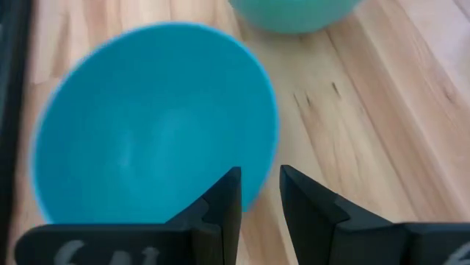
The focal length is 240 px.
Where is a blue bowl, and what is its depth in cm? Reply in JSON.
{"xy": [160, 115], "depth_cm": 19.9}
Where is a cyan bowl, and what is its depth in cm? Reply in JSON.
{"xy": [280, 15], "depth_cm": 18.1}
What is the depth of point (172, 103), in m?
0.20
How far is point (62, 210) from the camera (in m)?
0.13
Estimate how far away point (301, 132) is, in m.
0.20
